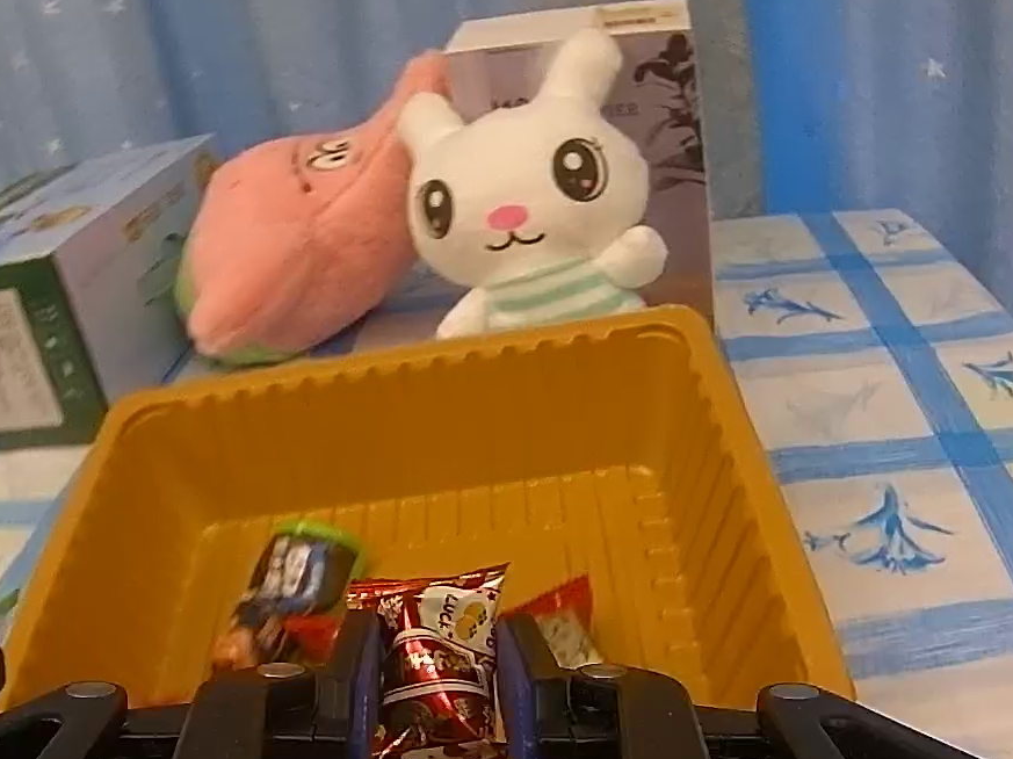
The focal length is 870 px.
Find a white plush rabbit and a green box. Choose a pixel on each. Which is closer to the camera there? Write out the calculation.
White plush rabbit: at (533, 193), depth ≈ 38.8 cm
Green box: at (21, 320), depth ≈ 47.2 cm
Comparison: 38.8 < 47.2
Answer: white plush rabbit
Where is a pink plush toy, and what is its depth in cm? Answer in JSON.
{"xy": [299, 228], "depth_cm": 50.1}
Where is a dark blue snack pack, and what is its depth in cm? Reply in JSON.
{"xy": [288, 582], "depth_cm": 34.6}
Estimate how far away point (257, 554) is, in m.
0.388
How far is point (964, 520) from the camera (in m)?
0.322
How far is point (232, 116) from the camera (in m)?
0.794
